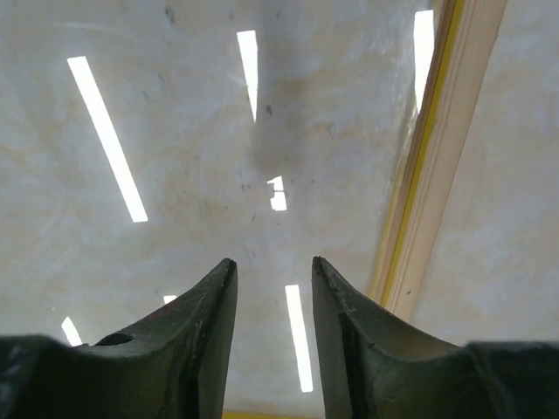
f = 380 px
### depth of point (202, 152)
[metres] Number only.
0.185

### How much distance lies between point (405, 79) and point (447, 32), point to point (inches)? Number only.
0.9

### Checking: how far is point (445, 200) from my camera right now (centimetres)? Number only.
18.8

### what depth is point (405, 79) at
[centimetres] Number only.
16.3

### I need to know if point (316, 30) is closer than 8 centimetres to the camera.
no

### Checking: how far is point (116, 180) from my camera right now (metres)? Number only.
0.196

